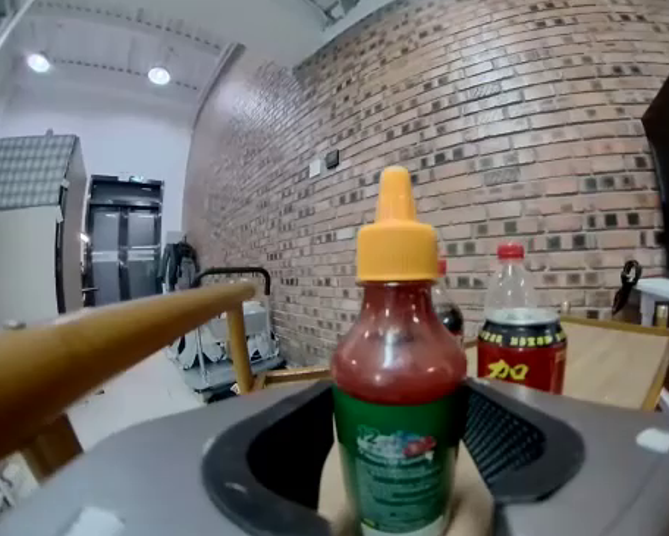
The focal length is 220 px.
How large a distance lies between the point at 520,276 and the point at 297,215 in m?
1.366

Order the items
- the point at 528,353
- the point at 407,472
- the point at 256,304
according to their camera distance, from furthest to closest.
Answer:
the point at 256,304 → the point at 528,353 → the point at 407,472

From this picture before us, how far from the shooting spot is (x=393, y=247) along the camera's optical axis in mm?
91

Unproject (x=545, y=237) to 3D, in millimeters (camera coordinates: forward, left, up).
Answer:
(491, -642, 103)

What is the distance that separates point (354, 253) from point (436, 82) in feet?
2.844

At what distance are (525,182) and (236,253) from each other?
2.366m

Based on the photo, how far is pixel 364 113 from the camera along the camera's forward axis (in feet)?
3.316

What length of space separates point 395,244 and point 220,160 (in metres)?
3.395

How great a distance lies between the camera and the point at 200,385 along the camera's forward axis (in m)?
1.301

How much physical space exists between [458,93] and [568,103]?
0.420 m

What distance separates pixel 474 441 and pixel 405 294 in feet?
0.278

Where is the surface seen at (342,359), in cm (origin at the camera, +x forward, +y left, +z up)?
(9.9, -0.3, -4.2)

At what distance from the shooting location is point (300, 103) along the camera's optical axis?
4.725 feet

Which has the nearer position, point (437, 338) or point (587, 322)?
point (437, 338)

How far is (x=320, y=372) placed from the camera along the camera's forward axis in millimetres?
311

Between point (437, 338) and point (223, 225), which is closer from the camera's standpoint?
point (437, 338)

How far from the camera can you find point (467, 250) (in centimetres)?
68.9

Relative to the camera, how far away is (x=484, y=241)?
2.099 feet

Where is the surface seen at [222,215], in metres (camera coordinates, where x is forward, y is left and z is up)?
(2.634, 1.361, 0.623)

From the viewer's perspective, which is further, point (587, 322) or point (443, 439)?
point (587, 322)

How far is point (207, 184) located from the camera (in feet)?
10.728

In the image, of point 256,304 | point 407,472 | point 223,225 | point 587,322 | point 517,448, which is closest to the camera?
point 517,448

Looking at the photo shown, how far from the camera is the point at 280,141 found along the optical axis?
5.271 ft
